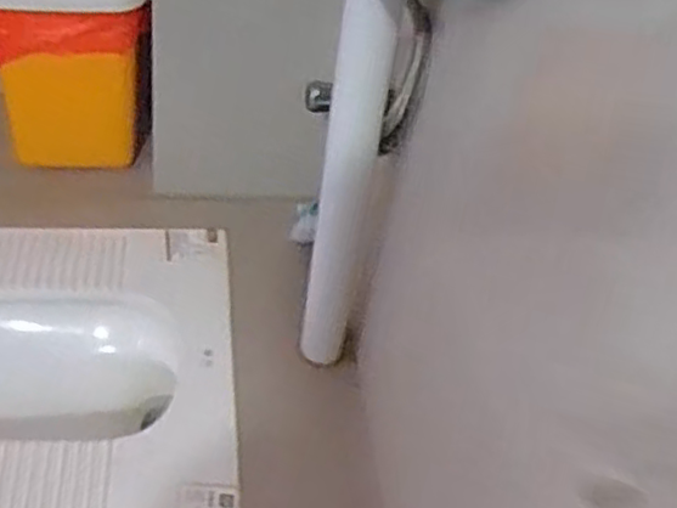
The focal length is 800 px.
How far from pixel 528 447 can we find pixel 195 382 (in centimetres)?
38.3

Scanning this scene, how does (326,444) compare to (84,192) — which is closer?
(326,444)

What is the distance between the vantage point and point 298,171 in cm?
124.0

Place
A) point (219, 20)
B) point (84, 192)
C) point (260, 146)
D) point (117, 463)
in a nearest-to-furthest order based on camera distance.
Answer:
point (117, 463) → point (219, 20) → point (260, 146) → point (84, 192)

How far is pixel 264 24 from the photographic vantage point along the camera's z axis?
111.1 cm

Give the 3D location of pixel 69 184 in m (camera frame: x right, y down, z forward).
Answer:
(-0.461, -0.120, 1.329)

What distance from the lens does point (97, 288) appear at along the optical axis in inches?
43.48

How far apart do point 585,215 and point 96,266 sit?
0.67 m

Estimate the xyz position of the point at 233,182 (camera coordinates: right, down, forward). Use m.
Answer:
(-0.160, -0.109, 1.219)

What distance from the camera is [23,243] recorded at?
109.3 centimetres

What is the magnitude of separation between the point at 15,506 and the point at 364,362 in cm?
41.0

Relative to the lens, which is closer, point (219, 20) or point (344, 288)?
point (344, 288)

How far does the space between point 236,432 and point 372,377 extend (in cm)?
16.5

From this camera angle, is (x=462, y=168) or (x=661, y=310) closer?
(x=661, y=310)

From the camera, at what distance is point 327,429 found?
909mm

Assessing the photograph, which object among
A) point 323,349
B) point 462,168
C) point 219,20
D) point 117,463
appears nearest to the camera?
point 462,168

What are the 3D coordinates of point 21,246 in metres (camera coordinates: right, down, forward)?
(-0.450, -0.010, 1.091)

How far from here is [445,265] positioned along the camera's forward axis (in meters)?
0.83

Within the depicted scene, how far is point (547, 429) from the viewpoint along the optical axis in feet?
2.52

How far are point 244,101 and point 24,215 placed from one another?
1.535 feet

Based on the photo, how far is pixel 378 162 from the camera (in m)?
0.82

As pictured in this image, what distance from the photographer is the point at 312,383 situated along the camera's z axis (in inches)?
37.67

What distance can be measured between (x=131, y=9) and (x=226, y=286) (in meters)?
0.39
